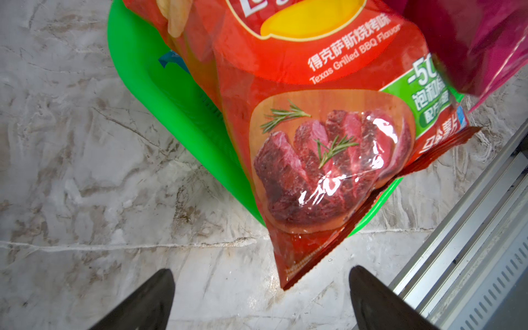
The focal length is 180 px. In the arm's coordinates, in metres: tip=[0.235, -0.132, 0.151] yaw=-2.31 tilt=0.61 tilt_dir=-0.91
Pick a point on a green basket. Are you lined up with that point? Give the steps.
Green basket: at (191, 127)
Spot straight below the gripper: (248, 227)
Error right in the image ≈ -0.049 m
Error up in the image ≈ 0.087 m
Image right, in the arm's axes = (cos(yaw), sin(yaw)) = (cos(-2.31), sin(-2.31)) = (-0.674, -0.739)
Image up, in the arm's axes = (-sin(yaw), cos(yaw)) = (0.739, -0.674)
Move = error right × image right + error up × image up = -0.049 × (-0.674, -0.739) + 0.087 × (0.739, -0.674) = (0.097, -0.022) m
Target = tip + move = (0.235, -0.132) + (0.097, -0.022) = (0.332, -0.154) m
Length of the move = √(0.097² + (-0.022)²) = 0.099 m
Lined up (within 0.02 m)? 0.099 ≥ 0.02, so no
